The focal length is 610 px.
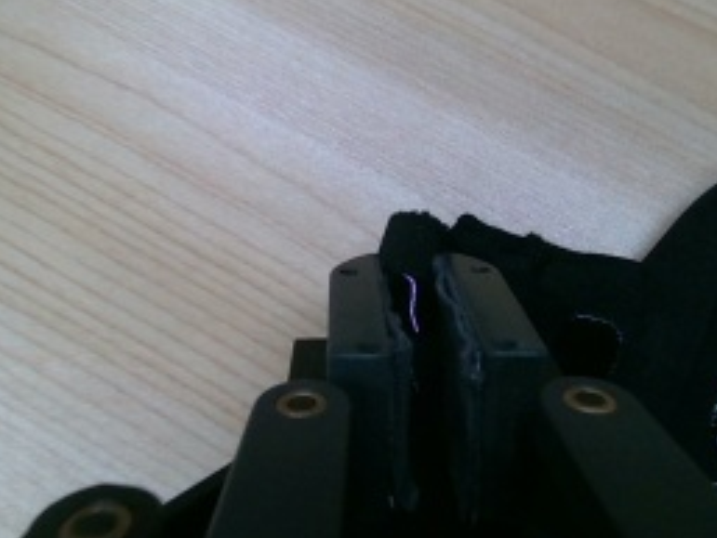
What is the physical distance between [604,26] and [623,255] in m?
0.061

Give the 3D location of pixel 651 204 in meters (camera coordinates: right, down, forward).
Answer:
(0.061, -0.013, 0.125)

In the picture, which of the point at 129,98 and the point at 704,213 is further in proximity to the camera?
the point at 129,98

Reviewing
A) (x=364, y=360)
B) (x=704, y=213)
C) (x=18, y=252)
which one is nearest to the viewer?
(x=364, y=360)

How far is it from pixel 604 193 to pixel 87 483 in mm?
118

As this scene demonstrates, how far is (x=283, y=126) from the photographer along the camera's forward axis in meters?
0.132

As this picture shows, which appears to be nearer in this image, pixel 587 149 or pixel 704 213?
pixel 704 213

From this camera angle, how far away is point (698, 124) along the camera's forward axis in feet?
0.425

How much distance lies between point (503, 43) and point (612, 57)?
0.024 meters

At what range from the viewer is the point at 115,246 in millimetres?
127

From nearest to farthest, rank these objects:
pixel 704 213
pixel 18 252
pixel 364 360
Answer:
pixel 364 360, pixel 704 213, pixel 18 252

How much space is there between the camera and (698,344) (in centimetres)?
9.6

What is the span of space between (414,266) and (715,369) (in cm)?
5.0

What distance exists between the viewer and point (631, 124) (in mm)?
130

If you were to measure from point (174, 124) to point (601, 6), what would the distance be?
10.0cm

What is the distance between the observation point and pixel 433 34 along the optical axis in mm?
136

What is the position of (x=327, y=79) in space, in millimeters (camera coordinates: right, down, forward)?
(-7, -42, 134)

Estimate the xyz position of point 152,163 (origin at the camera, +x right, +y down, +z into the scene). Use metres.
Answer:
(-0.045, -0.023, 0.131)

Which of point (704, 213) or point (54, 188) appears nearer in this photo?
point (704, 213)

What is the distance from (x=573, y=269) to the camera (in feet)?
0.340

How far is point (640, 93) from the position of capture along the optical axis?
13.1 cm

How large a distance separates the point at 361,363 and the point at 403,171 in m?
0.064

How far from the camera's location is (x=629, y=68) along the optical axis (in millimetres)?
133
